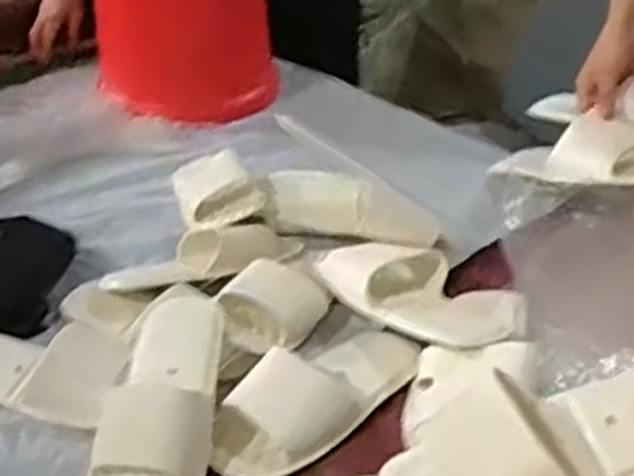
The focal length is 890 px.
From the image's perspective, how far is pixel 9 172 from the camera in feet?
4.178

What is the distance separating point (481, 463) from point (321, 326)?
298mm

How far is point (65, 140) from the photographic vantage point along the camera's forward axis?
134.9 centimetres

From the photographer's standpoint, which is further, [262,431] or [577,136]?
[577,136]

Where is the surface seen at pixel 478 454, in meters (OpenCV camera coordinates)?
(0.132, 0.178, 0.728)

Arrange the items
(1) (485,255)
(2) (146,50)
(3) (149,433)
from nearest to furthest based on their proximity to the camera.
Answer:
(3) (149,433) < (1) (485,255) < (2) (146,50)

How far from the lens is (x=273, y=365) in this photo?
84.7 centimetres

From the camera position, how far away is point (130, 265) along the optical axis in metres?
1.073

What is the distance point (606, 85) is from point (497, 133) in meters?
0.672

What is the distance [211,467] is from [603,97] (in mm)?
708

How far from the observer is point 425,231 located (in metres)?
1.103

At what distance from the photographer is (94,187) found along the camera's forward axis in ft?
4.226

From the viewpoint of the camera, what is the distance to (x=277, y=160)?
132.9 cm

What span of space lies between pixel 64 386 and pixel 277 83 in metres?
0.825

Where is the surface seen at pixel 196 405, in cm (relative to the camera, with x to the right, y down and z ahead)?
(-10.9, 15.2, 79.0)

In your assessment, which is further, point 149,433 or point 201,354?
point 201,354

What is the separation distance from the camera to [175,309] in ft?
2.938

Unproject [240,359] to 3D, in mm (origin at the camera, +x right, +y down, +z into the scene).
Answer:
(-76, 119, 866)

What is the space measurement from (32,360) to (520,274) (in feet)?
1.763

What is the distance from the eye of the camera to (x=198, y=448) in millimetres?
764

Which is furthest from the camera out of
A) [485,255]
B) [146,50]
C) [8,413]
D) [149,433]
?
[146,50]

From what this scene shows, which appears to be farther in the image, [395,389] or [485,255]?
[485,255]

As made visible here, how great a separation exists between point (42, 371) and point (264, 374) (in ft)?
0.742
